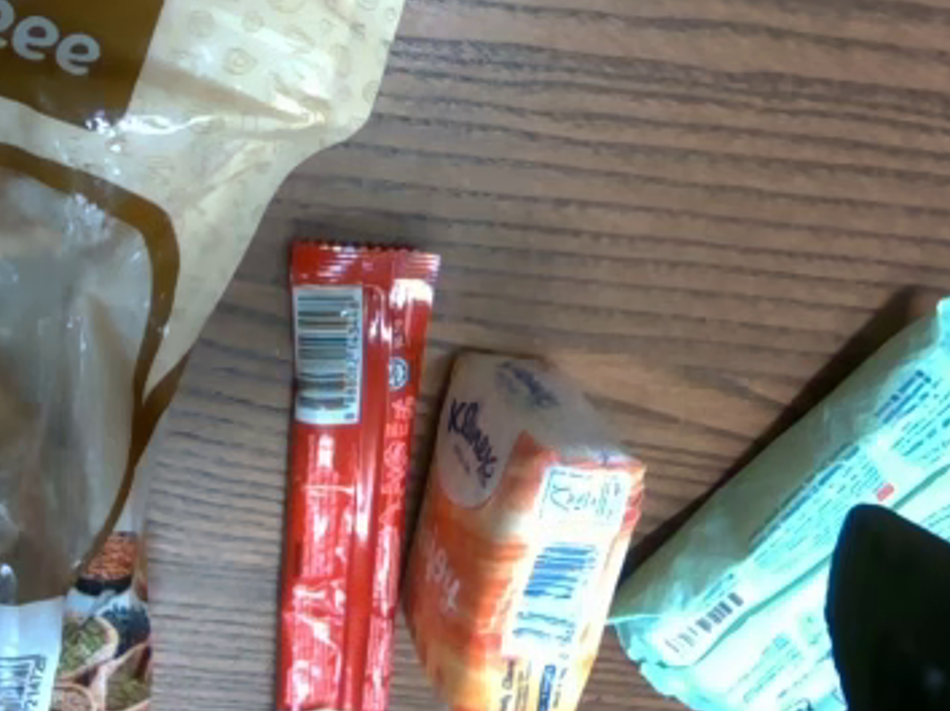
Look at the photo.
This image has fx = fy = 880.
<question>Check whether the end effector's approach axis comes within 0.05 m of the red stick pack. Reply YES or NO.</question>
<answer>YES</answer>
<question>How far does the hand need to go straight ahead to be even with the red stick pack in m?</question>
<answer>0.101 m</answer>
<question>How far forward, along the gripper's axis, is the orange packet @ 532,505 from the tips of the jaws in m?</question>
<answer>0.060 m</answer>
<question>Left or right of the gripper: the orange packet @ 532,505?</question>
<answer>Right</answer>
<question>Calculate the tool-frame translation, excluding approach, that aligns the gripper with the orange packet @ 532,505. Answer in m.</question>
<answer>0.034 m to the right / 0.049 m down</answer>
